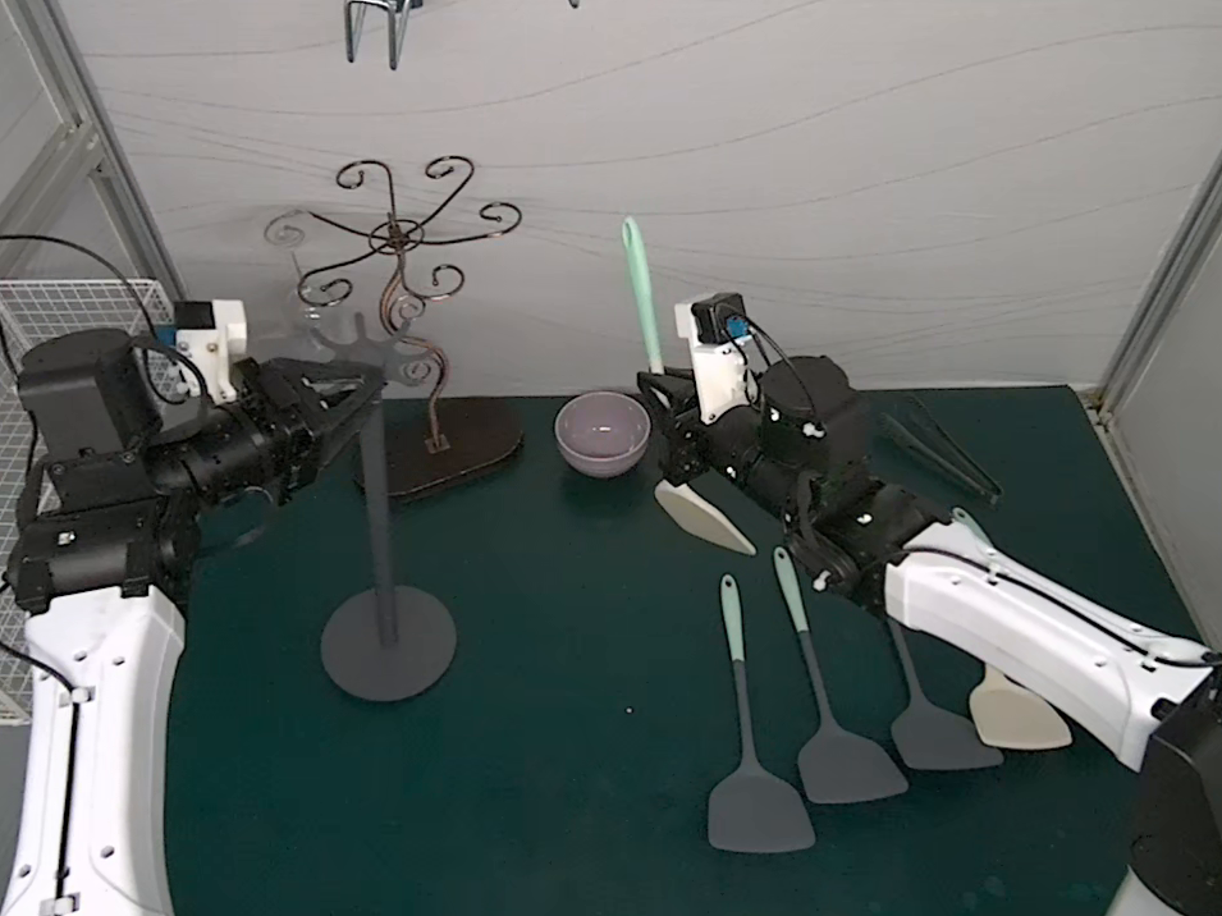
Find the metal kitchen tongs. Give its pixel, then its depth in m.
(992, 490), 1.143 m
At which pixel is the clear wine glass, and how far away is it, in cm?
(287, 229), 93.7 cm
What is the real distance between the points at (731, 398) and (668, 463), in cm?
6.9
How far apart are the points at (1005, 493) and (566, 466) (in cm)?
53.1
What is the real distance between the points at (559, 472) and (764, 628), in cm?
32.1
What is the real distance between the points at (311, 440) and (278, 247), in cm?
40.2
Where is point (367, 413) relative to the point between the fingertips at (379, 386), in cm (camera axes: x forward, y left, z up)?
0.1, 0.9, -2.0
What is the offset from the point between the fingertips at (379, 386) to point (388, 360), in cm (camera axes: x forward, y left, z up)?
0.9, -0.4, 2.1
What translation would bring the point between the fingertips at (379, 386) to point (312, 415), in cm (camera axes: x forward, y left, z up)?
-7.3, 2.4, -2.6
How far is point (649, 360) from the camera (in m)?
0.77
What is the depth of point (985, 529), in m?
1.10
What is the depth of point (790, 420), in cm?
60.7
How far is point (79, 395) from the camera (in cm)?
50.8
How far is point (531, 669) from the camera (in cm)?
97.8
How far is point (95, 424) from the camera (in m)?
0.52
